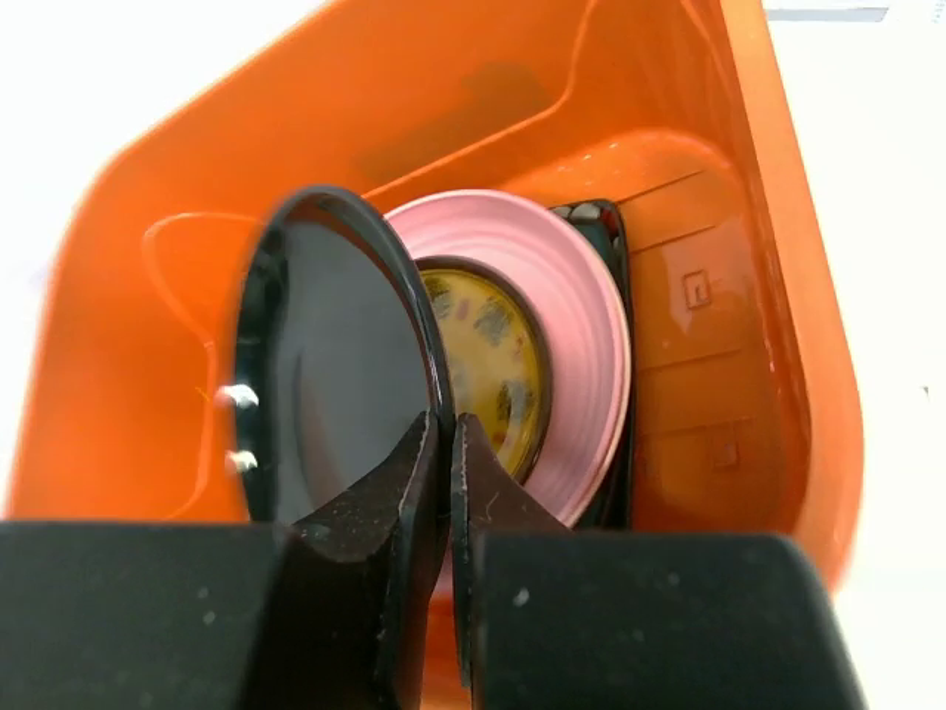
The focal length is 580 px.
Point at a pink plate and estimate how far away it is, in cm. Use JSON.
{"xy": [580, 333], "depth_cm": 25.8}
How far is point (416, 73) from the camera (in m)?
0.283
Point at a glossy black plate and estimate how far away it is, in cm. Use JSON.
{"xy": [333, 370], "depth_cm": 20.1}
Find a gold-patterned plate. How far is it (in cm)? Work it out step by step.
Location: (481, 355)
Endpoints: (470, 270), (524, 472)
Apparent size = sqrt((524 - 470)**2 + (472 - 270)**2) = 209 px
Physical size ~ 10.1 cm
Depth = focal length * physical size / apparent size = 580 * 10.1 / 209 = 28.0 cm
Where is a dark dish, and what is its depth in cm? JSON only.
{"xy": [612, 222], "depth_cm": 28.8}
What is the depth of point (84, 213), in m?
0.345
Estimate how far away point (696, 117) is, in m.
0.271
